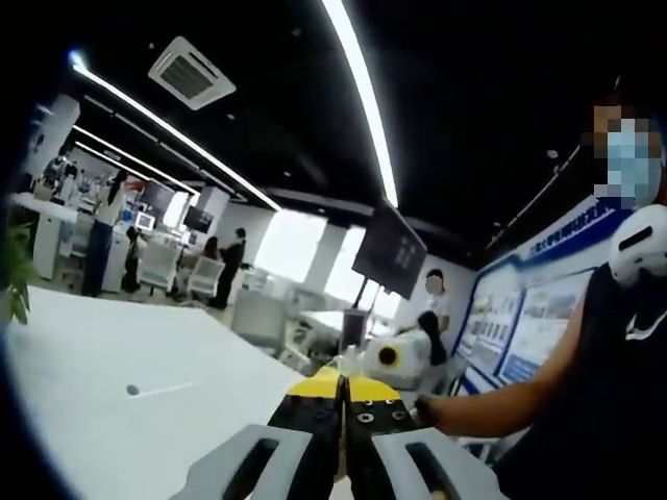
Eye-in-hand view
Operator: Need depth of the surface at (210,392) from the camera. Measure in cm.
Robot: 49.1 cm
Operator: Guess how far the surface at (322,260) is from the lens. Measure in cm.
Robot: 519.0 cm
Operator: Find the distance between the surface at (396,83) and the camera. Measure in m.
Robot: 1.331 m
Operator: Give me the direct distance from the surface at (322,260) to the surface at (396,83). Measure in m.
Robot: 4.208 m
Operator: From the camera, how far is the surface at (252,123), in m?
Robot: 2.455 m
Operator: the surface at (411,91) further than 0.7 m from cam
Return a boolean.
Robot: true
